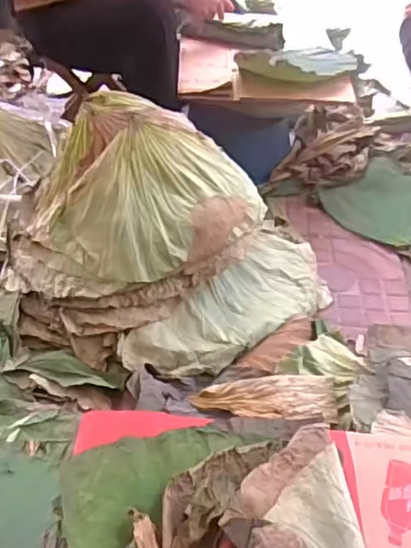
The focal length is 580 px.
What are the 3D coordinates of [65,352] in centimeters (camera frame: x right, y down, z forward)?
(-24.2, 13.7, 99.2)

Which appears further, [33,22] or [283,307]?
[33,22]

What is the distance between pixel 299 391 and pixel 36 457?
16.34 inches

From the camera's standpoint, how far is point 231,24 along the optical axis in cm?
148.5

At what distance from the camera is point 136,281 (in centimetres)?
96.8

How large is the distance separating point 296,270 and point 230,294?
16.0 cm

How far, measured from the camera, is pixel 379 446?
0.61 meters

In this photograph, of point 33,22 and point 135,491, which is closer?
point 135,491

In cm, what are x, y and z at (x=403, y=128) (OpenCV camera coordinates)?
(55.2, -40.1, 169.9)

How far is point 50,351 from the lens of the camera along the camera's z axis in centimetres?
99.8

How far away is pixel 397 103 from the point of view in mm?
1875

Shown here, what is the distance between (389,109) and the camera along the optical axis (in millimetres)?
1871

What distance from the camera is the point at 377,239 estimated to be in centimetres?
135.4

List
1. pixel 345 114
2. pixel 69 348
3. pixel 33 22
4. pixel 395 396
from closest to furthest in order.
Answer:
pixel 395 396
pixel 69 348
pixel 33 22
pixel 345 114

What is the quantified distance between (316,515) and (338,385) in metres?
0.47

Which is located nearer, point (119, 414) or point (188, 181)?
point (119, 414)

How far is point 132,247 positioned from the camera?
0.97 m

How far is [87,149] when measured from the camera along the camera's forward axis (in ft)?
3.28

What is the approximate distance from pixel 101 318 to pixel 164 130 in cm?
33.7

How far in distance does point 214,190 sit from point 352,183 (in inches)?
22.21

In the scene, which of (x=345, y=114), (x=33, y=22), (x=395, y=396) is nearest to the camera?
(x=395, y=396)

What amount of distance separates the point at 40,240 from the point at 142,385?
320 millimetres

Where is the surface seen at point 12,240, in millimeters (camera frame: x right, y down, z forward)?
(-336, -56, 1024)
